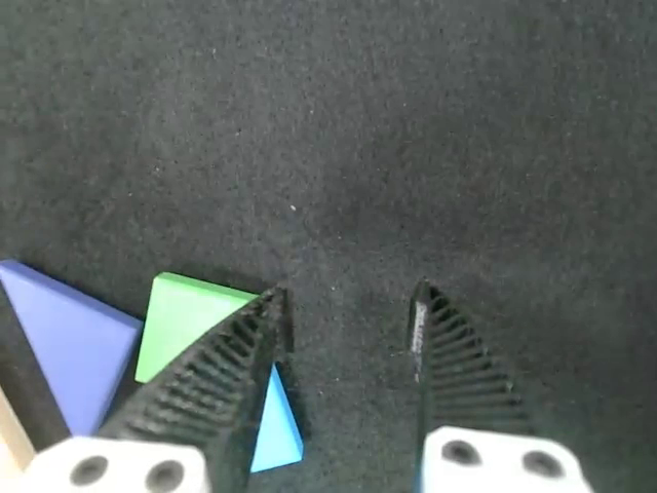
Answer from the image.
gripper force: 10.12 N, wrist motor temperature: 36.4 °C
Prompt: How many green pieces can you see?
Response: One

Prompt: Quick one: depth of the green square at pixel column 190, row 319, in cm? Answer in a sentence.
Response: It's roughly 14.1 cm from the lens.

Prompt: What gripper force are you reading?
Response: It reads 10.12 N.

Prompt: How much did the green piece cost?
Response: I can't tell from the photo.

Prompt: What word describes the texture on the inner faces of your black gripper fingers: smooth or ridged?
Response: Ridged

